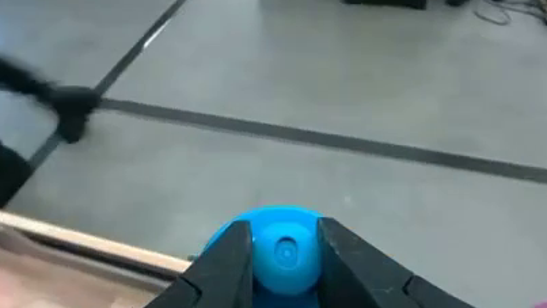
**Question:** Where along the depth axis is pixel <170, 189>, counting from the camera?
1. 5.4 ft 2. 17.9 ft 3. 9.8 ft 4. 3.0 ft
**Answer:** 1.

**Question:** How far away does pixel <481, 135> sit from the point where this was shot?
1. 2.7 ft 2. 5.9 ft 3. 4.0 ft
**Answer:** 2.

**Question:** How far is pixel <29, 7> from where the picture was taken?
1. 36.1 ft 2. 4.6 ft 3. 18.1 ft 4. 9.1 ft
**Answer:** 4.

